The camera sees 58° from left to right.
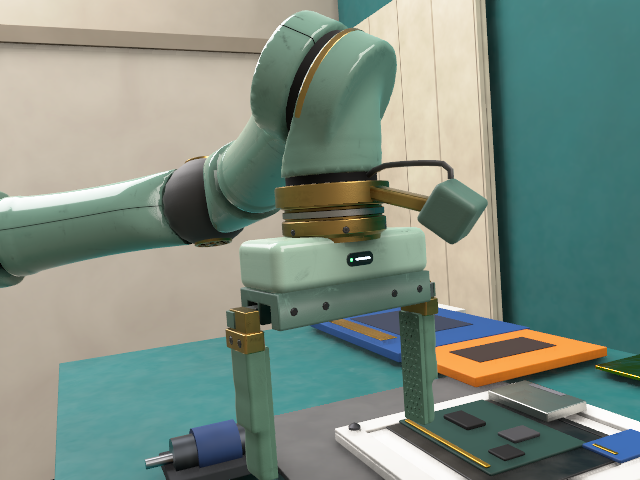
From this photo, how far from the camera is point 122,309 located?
218.4cm

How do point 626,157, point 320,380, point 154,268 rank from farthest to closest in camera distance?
point 154,268
point 626,157
point 320,380

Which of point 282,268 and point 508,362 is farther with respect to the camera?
point 508,362

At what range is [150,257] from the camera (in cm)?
222.1

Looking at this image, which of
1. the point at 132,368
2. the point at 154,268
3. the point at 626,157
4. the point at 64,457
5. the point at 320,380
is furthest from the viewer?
the point at 154,268

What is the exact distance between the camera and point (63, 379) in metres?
1.196

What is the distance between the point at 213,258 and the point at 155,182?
5.760 feet

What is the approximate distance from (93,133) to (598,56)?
1693 mm

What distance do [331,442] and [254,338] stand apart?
0.495 metres

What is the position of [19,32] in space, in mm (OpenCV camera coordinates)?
(-1051, -726, 2006)

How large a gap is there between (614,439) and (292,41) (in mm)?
590

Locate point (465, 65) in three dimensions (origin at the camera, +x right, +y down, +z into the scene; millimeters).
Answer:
(475, -570, 1874)

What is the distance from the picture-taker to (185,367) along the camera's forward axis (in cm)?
122.1

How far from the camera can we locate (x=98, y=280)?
2.146 meters

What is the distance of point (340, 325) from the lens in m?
1.372

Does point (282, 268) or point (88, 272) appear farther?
point (88, 272)

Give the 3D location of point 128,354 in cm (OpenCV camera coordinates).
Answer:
(-46.0, 27.5, 137.8)

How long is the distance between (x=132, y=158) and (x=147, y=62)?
37.4 centimetres

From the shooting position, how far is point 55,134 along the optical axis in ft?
6.811

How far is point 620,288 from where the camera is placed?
151.2 centimetres

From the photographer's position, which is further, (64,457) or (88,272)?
(88,272)

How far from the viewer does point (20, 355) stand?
2046 millimetres

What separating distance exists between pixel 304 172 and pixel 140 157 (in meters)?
2.013
